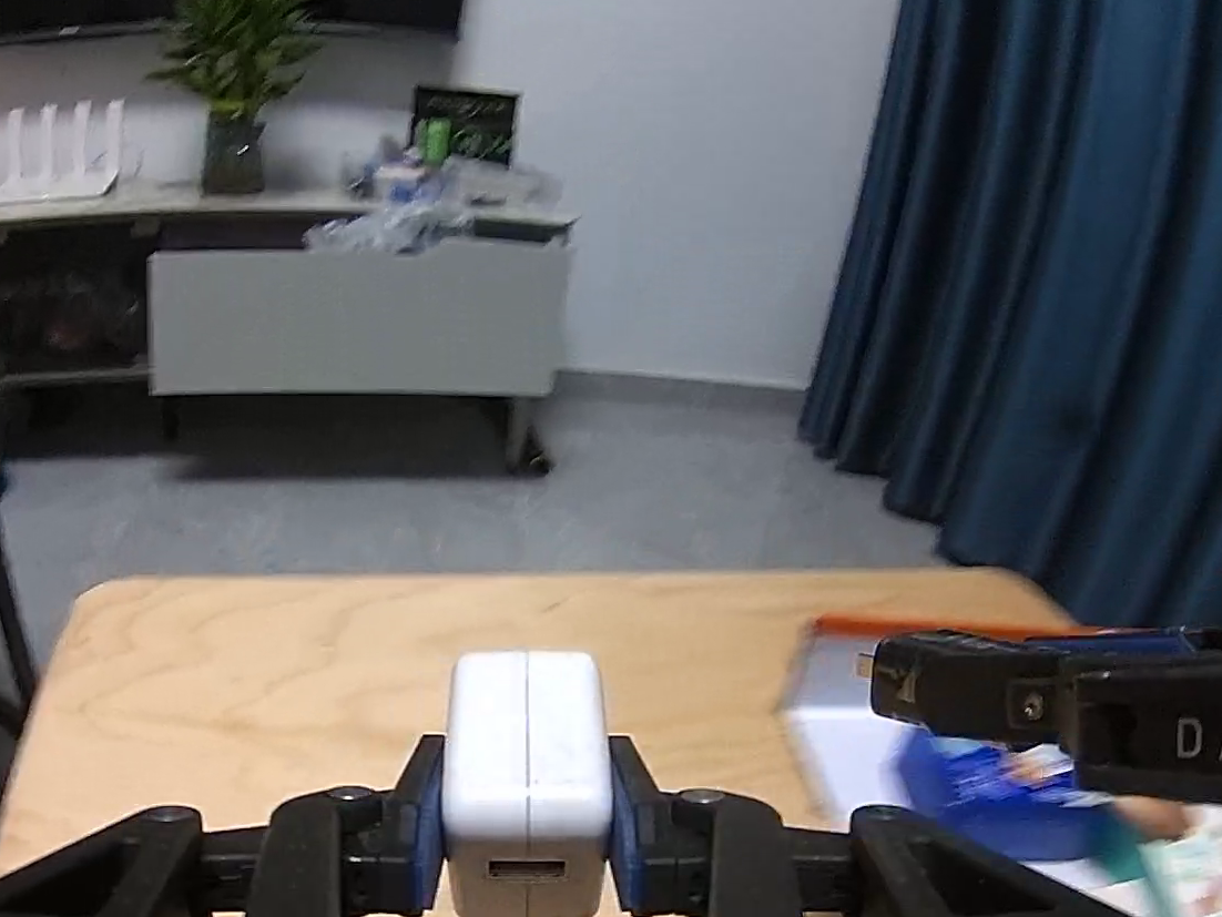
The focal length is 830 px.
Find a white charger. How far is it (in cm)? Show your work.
Location: (527, 787)
Opposite edges: (443, 788), (611, 788)
Size in pixels = 611 - 443 = 168 px
Physical size ≈ 2.4 cm
Distance = focal length * physical size / size in pixels = 830 * 2.4 / 168 = 11.9 cm
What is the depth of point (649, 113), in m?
1.486
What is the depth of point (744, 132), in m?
1.532
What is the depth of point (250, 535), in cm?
115.9
